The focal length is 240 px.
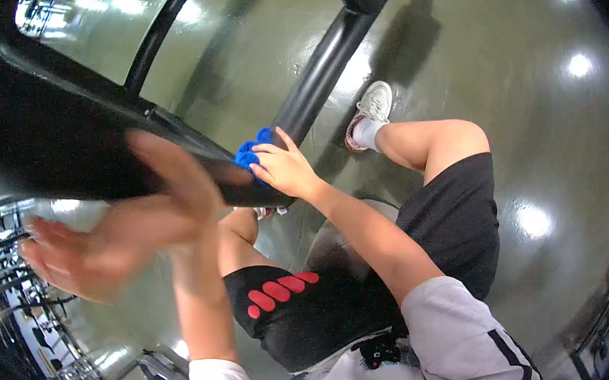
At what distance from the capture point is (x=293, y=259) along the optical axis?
82.8 cm

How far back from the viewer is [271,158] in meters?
0.428

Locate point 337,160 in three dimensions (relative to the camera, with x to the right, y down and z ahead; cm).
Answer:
(10.8, -9.7, 77.2)

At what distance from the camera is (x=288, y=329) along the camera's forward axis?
1.118 ft

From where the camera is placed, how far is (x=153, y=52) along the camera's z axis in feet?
1.840

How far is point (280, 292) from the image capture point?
0.362m

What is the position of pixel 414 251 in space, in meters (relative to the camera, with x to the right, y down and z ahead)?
(0.131, 0.071, 0.253)

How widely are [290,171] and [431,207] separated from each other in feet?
0.810

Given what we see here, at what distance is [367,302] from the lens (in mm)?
346

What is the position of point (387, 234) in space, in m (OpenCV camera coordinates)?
(0.105, 0.056, 0.282)

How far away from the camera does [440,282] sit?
205 millimetres

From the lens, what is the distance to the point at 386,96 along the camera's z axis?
658mm

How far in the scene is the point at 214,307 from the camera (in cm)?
20.6
